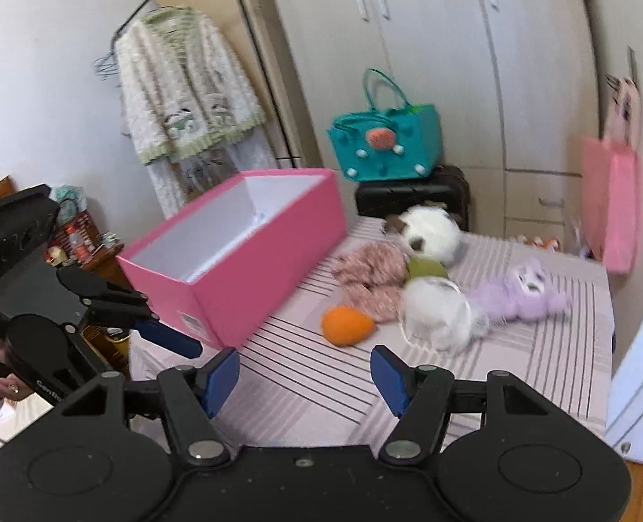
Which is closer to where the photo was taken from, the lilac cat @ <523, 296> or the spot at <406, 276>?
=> The lilac cat @ <523, 296>, by the look of it.
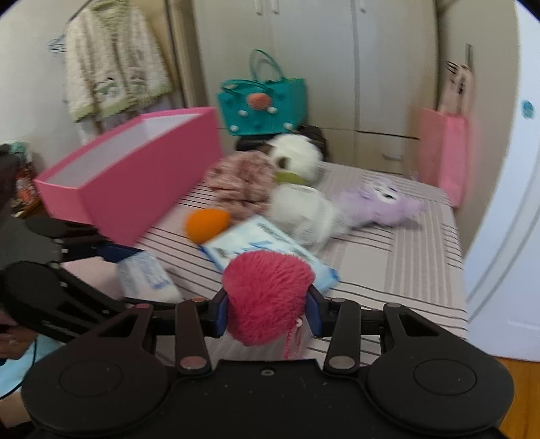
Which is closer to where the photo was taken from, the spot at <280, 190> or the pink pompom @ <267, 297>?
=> The pink pompom @ <267, 297>, by the look of it.
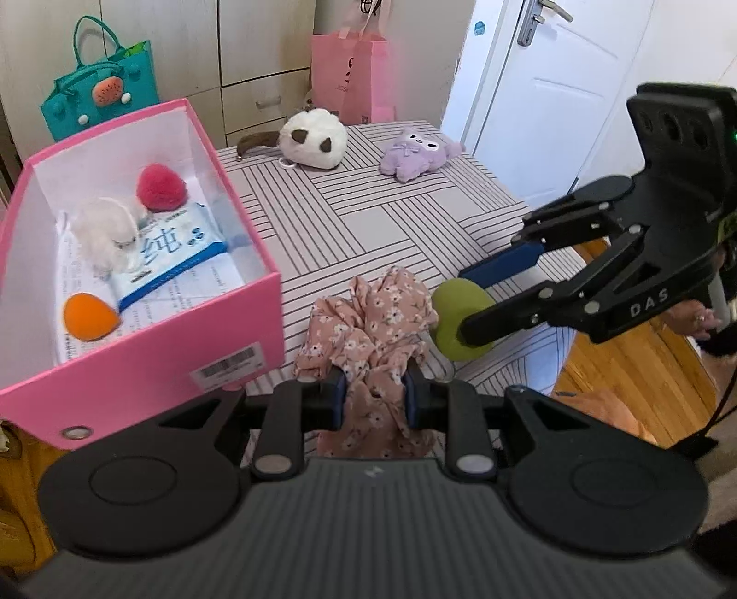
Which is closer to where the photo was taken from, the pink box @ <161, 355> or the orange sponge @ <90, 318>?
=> The pink box, by the look of it.
